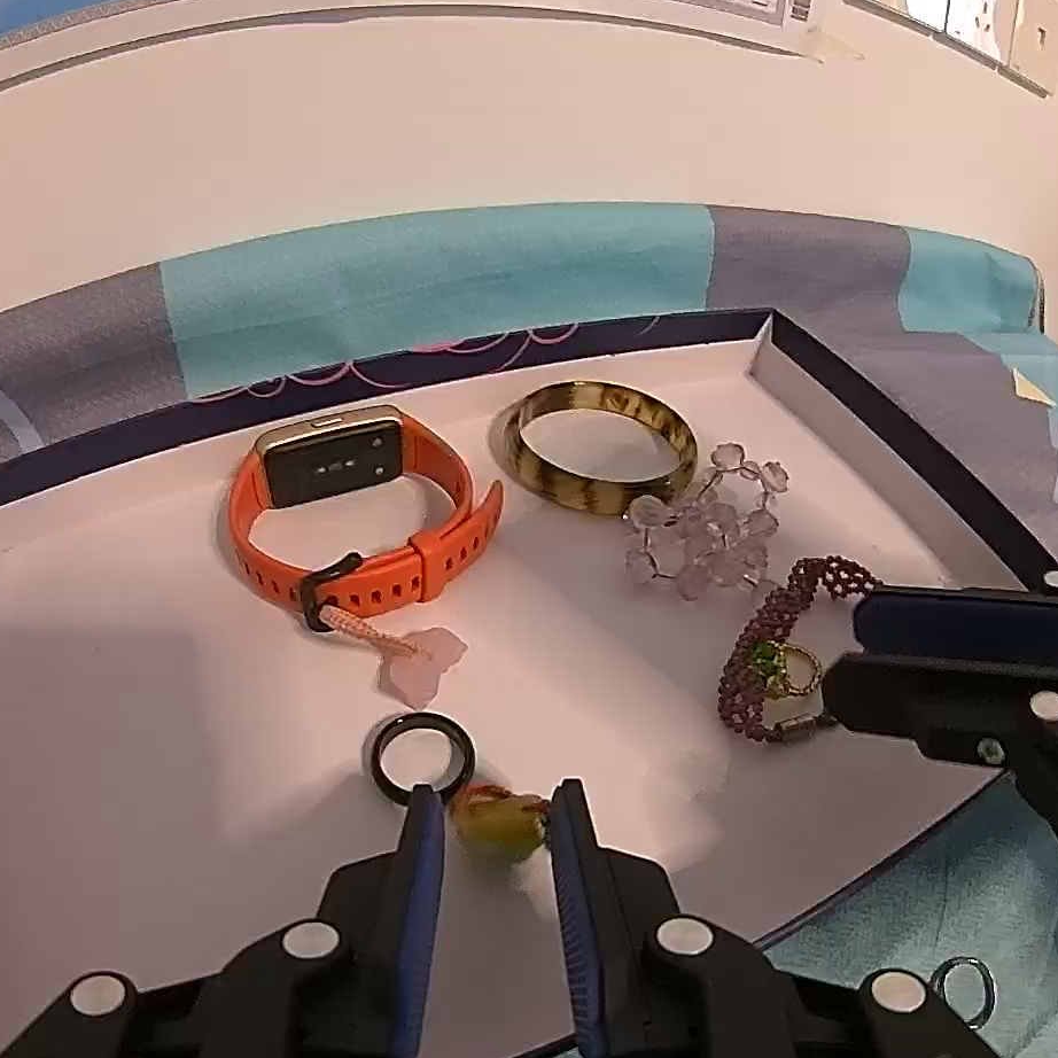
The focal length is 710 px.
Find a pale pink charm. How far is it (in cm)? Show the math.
Position in the image: (413, 675)
Endpoints: (392, 695), (437, 627)
Size in the image = sqrt((437 - 392)^2 + (695 - 627)^2) = 82 px
Physical size: about 1.9 cm
Depth = focal length * physical size / size in the image = 710 * 1.9 / 82 = 16.5 cm
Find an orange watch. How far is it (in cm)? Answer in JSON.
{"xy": [324, 457], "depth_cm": 19.1}
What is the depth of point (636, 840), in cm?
14.2
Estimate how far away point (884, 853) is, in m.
0.139
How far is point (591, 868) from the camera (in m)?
0.094
